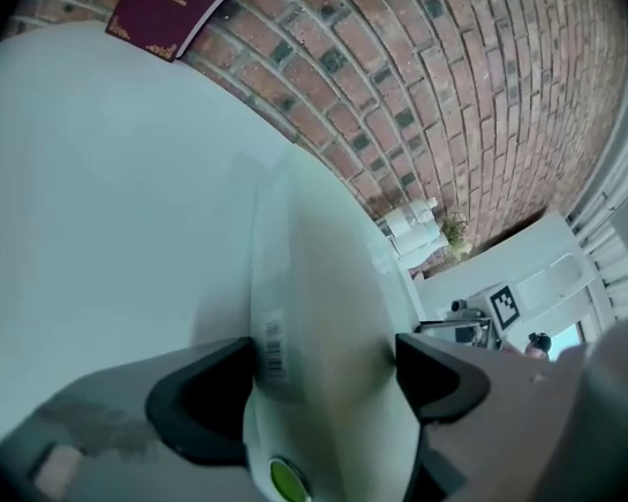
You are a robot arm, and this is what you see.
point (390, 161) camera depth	40.4 centimetres
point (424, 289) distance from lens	107.5 centimetres
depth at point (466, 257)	97.9 centimetres
